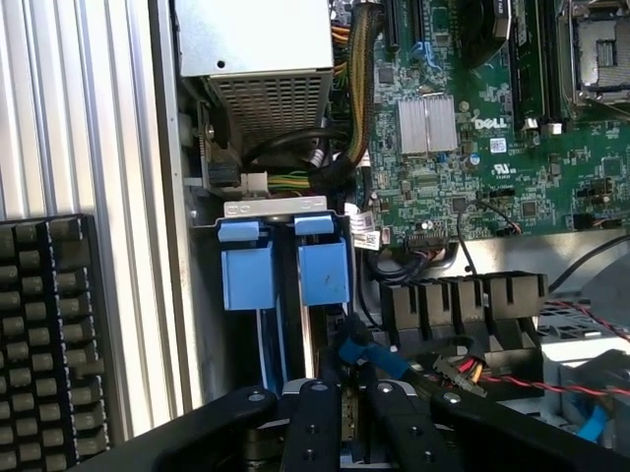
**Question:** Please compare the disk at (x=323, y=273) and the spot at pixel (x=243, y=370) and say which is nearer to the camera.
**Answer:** the disk at (x=323, y=273)

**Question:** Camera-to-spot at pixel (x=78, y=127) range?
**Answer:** 31.9 cm

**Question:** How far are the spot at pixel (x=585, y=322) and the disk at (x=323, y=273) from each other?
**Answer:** 21.2 cm

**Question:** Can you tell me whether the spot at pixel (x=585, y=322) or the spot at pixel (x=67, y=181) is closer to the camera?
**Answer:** the spot at pixel (x=585, y=322)

